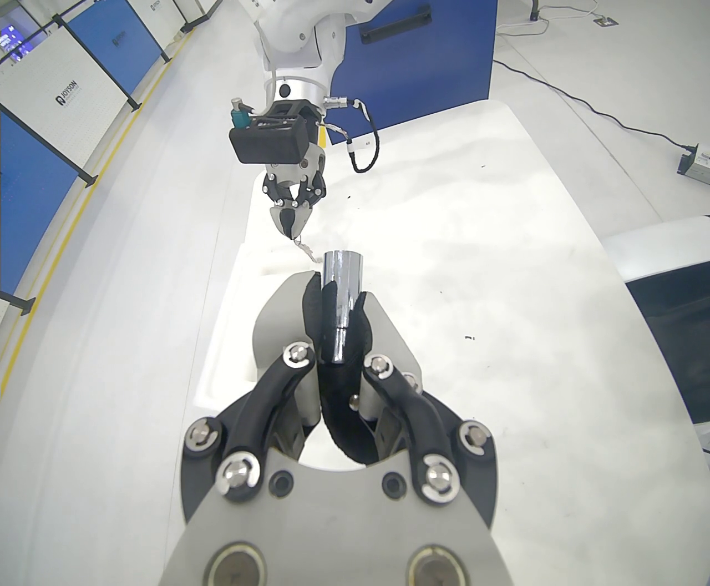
How much further from the lens than the surface at 253,301 is the surface at 78,154?
2.10 metres
In this picture, how far from the camera is the surface at 572,273?
0.35 metres
Let me know whether the surface at 78,84 is farther from the camera than 1 metre.
yep
What's the length of the vector from the surface at 60,120 to the surface at 133,198?
1.45 metres
Quick sanity check: the surface at 133,198 more than 4.1 metres out from the camera?
nope
Along the viewing direction, how far away is the surface at 554,471?
0.26 metres
